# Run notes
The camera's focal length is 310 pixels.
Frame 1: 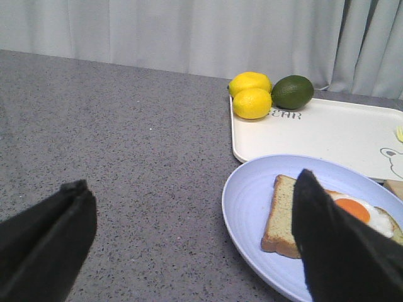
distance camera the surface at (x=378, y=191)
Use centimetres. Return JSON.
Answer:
{"result_cm": 39.1}
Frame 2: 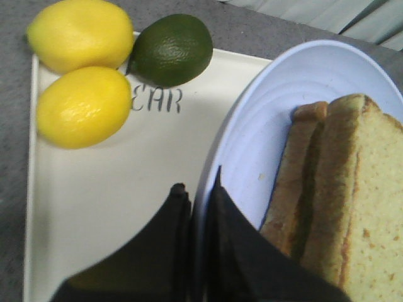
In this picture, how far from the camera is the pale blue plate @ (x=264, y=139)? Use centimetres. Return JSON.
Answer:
{"result_cm": 19.1}
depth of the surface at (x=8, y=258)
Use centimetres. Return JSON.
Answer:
{"result_cm": 21.4}
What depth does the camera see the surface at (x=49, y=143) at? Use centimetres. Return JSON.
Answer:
{"result_cm": 25.4}
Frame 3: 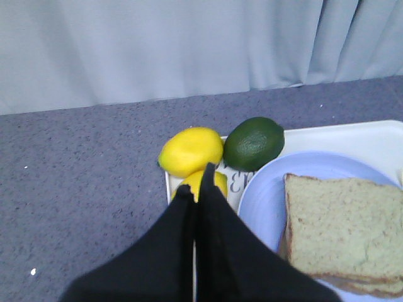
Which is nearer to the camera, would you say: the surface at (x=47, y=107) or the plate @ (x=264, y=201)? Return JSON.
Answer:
{"result": "plate @ (x=264, y=201)"}
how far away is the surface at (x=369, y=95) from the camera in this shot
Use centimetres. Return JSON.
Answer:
{"result_cm": 52.0}
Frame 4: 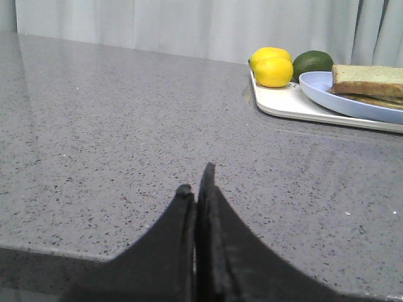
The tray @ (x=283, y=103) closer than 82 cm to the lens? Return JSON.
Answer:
{"result": true}
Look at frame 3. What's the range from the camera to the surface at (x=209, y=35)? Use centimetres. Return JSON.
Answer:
{"result_cm": 41.1}
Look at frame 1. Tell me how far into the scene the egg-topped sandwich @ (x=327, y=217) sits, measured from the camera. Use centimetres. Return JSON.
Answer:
{"result_cm": 8.6}
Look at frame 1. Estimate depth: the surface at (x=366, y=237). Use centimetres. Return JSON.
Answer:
{"result_cm": 7.4}
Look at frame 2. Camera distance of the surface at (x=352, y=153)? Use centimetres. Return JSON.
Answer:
{"result_cm": 15.6}
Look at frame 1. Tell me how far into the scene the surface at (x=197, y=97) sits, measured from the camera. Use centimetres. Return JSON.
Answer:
{"result_cm": 63.5}
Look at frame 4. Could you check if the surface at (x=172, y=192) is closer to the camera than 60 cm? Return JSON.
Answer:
{"result": true}
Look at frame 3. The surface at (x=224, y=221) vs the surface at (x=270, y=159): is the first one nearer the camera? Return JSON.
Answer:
{"result": true}
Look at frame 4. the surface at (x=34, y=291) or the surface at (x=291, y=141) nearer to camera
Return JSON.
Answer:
{"result": "surface at (x=34, y=291)"}
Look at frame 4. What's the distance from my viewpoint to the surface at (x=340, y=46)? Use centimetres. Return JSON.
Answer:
{"result_cm": 72.7}
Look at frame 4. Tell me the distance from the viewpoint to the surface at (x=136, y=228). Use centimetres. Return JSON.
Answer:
{"result_cm": 21.4}
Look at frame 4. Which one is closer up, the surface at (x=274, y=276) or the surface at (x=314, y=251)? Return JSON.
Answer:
{"result": "surface at (x=274, y=276)"}
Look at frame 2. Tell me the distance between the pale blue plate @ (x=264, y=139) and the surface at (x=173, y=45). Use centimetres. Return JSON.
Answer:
{"result_cm": 14.4}
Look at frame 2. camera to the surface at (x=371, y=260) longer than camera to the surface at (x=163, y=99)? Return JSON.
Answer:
{"result": false}
